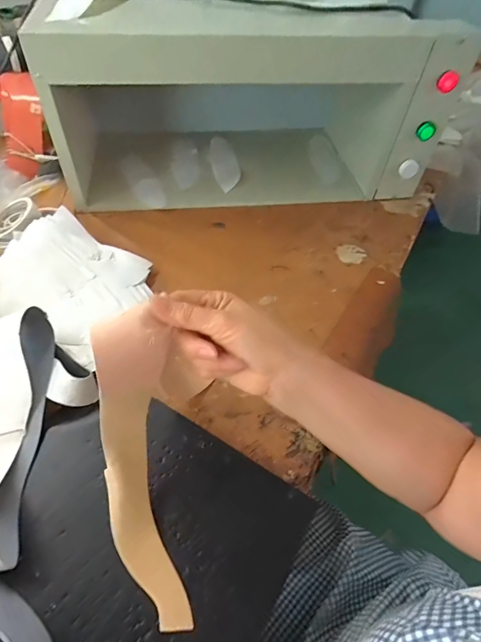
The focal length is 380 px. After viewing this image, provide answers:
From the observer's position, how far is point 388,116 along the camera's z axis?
26.40 inches

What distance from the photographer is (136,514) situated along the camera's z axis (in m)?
0.364

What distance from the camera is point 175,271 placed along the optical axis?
2.221ft

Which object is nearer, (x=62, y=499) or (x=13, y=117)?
(x=62, y=499)

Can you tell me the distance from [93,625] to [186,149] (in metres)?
0.834

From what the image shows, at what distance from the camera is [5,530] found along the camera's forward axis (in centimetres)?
35.7

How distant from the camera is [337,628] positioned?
397 millimetres

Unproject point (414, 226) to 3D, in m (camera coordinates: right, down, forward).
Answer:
(0.332, -0.179, 0.738)

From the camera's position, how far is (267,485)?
40.5cm

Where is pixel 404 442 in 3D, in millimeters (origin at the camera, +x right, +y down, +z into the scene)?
(143, 105, 331)

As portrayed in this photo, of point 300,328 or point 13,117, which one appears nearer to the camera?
point 300,328

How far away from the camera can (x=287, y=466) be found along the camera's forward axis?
44.2 cm

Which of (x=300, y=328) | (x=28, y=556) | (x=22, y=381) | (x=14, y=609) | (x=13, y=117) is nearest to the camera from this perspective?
(x=14, y=609)

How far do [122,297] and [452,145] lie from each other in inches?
31.47

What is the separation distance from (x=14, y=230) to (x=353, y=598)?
67.7cm

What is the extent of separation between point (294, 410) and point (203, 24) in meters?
0.654

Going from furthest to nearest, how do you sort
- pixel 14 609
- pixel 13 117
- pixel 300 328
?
pixel 13 117
pixel 300 328
pixel 14 609

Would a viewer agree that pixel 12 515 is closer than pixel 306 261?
Yes

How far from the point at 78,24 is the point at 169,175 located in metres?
0.285

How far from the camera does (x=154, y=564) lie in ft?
1.155

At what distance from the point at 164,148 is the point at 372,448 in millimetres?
764

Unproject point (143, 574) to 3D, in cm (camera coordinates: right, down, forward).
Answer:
(-9.2, 23.9, 34.7)

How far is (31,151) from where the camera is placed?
794 millimetres
